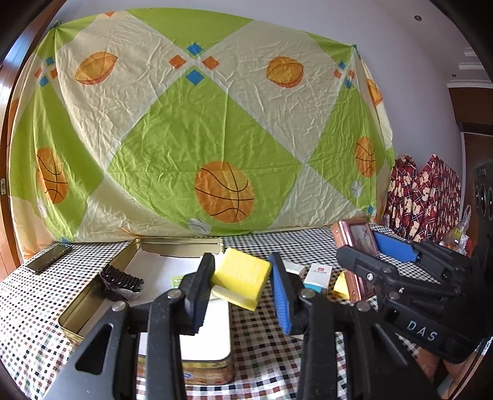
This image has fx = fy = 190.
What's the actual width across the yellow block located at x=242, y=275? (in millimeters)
28 mm

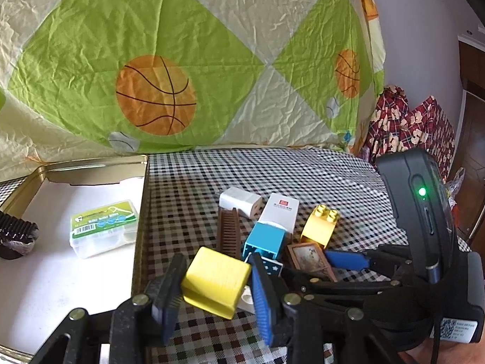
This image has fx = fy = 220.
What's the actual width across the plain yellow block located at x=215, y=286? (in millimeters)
29 mm

